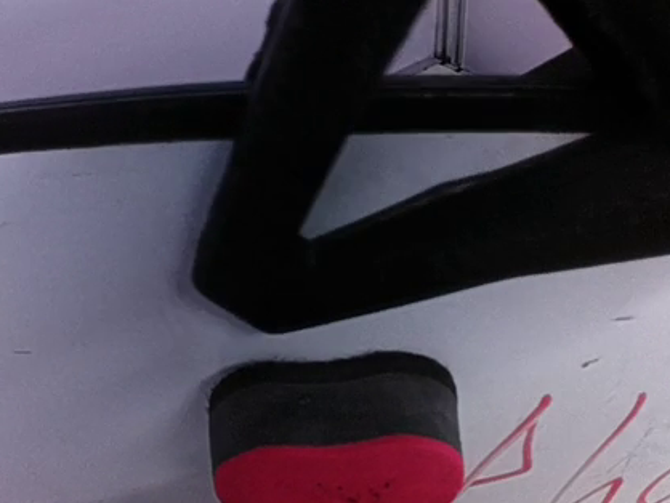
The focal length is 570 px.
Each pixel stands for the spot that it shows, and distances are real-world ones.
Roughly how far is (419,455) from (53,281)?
57 mm

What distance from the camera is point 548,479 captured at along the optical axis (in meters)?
0.107

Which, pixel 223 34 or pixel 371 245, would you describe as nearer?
pixel 371 245

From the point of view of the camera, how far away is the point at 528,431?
0.097 meters

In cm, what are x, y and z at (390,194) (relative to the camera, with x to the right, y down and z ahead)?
(0.7, -0.7, 6.7)

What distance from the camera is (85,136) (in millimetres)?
64

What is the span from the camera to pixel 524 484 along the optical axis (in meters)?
0.107

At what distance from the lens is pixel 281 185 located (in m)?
0.061

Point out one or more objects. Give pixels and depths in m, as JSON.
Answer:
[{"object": "red strokes", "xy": [613, 484], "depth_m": 0.112}]

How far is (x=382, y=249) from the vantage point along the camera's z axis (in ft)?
0.220

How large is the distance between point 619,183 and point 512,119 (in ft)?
0.049

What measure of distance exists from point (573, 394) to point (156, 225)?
0.243 feet

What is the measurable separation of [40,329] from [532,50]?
0.734m

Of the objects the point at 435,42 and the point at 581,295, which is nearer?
the point at 581,295

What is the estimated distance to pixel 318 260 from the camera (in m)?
0.068

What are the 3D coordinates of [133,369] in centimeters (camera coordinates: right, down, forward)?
(-3.2, 1.9, 8.6)

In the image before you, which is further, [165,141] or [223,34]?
[223,34]

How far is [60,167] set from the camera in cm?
6.6
